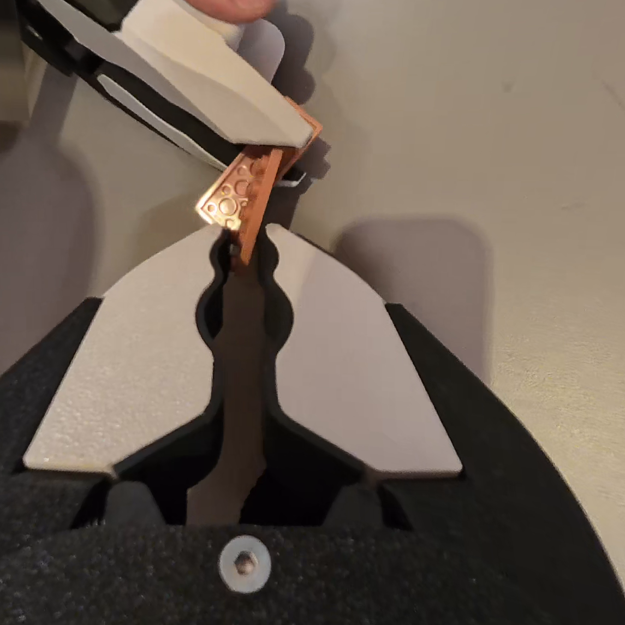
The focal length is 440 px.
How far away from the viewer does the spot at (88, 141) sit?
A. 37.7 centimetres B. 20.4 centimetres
B

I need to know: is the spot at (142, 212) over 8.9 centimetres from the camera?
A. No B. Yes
B

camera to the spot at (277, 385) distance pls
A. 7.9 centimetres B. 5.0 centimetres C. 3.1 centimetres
A

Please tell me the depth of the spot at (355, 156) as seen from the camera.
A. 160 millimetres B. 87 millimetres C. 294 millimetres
A

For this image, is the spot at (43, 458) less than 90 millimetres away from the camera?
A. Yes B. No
A

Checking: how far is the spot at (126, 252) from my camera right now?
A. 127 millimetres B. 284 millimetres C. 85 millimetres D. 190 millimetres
D

